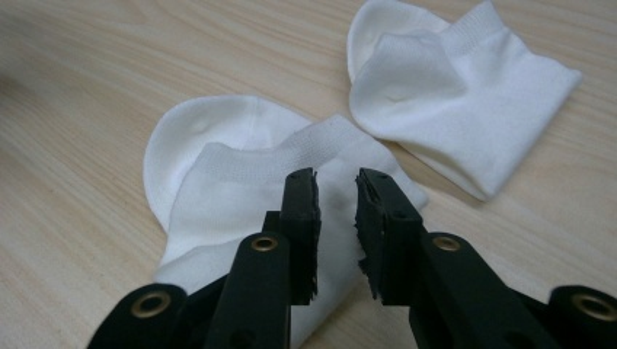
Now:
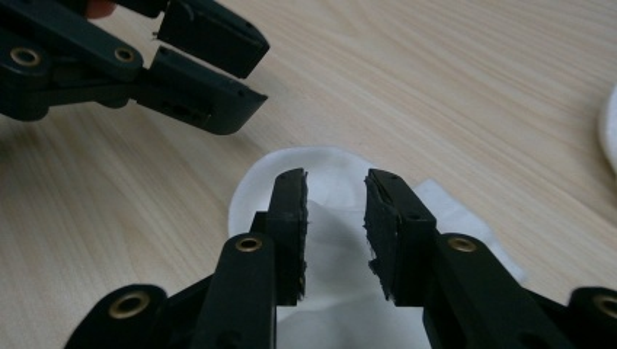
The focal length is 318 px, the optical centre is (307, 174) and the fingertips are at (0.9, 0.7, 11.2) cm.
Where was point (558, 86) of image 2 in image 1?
[332, 34]
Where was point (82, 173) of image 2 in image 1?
out of view
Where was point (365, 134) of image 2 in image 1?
[142, 122]
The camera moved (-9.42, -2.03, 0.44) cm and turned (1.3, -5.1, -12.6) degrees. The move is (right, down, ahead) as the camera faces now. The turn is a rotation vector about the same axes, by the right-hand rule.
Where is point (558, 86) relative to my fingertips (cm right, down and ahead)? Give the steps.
Same point in image 1: (332, 34)
Lens distortion: small
Corrected for the turn = (332, 34) rotated by (-1.3, 5.1, 12.6) degrees = (390, 52)
Shift in x = 390 − 558 = -168 px
Pixels from centre = 390 − 307 = 83 px
Depth = (focal length × move right − pixels from centre × move ahead) / shift = (318 × (-9.42) − 83 × 0.44) / (-168) = (-2995.56 − 36.52) / (-168) = -3032.08 / (-168) = 18.0 cm
Right of the camera = (x − centre x) × depth / focal length = (558 − 307) × 18.0 / 318 = 14.2 cm
Down from the camera = (y − centre y) × depth / focal length = (86 − 174) × 18.0 / 318 = -5.0 cm
Offset = (right, down, depth) − fingertips = (14.2, -5.0, 18.0) − (0.9, 0.7, 11.2) = (13.3, -5.7, 6.8) cm
Would closing now pinch that exact spot? no
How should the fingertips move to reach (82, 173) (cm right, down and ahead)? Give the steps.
Same point in image 1: out of view, so can't triangulate
Estimated depth ≈ 15.7 cm
Right of the camera ≈ -11.3 cm
Down from the camera ≈ 0.0 cm
Offset = (right, down, depth) − fingertips = (-11.3, 0.0, 15.7) − (0.9, 0.7, 11.2) = (-12.2, -0.7, 4.5) cm
Would closing now pinch that exact spot? no
